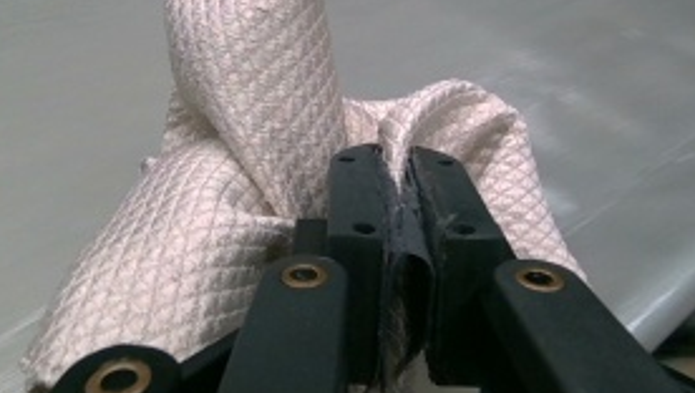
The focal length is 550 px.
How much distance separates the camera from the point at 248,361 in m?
0.06

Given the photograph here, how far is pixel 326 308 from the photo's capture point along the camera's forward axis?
0.07 m

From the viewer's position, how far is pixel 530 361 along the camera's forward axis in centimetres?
6.4

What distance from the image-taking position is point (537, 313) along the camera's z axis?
67mm

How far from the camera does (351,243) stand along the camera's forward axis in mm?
81

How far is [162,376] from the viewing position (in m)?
0.06

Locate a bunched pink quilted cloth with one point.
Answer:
(253, 195)
